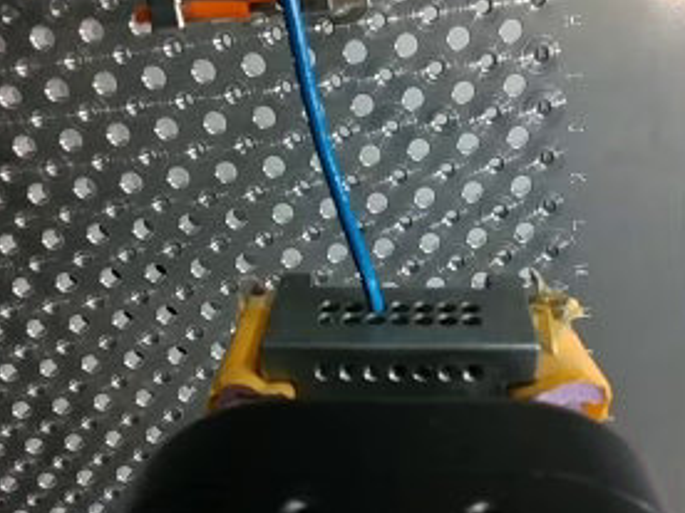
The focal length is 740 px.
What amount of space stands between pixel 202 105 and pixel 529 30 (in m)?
0.131

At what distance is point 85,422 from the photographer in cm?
36.5

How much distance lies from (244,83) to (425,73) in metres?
0.071

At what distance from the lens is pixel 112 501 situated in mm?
376

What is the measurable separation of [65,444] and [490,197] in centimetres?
23.5

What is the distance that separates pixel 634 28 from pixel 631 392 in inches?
6.20

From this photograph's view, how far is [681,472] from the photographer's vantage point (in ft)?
1.108

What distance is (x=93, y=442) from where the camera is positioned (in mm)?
366

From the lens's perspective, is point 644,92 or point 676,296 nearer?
point 644,92

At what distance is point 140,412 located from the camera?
35.7cm

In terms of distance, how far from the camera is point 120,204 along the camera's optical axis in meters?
0.323

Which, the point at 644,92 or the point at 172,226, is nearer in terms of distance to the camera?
the point at 644,92

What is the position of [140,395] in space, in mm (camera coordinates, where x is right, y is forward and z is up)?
(-95, 357, -65)

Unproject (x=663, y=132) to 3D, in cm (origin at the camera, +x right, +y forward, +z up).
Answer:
(12.7, 28.7, 4.9)

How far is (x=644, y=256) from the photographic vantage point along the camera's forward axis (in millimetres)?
305

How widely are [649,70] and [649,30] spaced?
0.015 metres

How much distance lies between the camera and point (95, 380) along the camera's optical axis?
35.3cm

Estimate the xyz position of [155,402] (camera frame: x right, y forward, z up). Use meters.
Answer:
(-0.087, 0.355, -0.069)

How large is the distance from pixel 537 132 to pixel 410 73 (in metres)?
0.055

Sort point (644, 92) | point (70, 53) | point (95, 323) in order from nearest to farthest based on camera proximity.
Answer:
point (644, 92) < point (70, 53) < point (95, 323)

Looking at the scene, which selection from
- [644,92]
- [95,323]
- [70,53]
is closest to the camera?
[644,92]

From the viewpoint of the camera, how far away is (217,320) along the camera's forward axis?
1.103ft

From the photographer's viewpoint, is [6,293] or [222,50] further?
[6,293]
